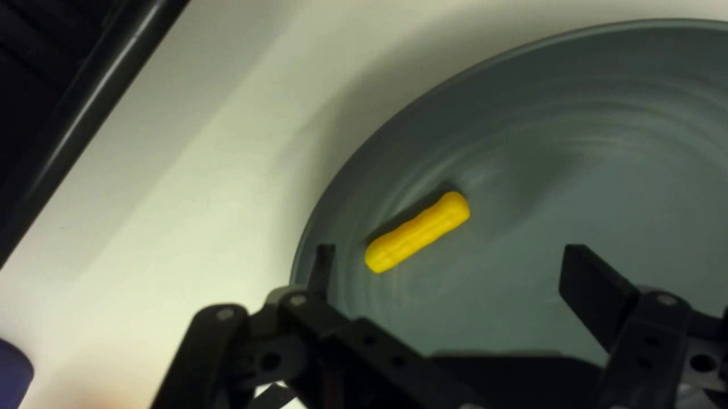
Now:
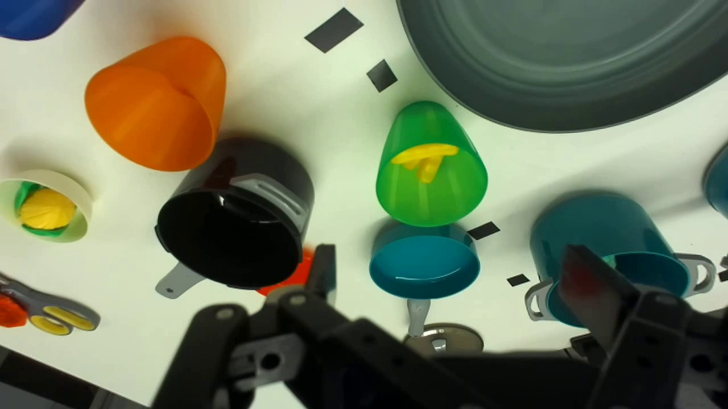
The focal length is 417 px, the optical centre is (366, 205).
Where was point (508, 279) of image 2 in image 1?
out of view
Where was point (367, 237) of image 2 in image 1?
out of view
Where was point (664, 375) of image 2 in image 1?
on the gripper
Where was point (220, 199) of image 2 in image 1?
out of view
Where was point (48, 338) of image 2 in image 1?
out of view
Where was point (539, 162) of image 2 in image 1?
out of view
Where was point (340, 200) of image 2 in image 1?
out of view
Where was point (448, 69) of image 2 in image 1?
out of view
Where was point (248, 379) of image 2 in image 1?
on the gripper
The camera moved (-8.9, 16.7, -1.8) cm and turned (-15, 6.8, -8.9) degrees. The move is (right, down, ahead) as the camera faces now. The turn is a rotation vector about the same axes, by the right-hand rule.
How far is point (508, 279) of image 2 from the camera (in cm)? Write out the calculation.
Same point in image 1: out of view, so can't triangulate
Depth by eye ≈ 49.2 cm
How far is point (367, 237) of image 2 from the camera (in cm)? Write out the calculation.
Same point in image 1: out of view, so can't triangulate
Depth by eye ≈ 44.9 cm
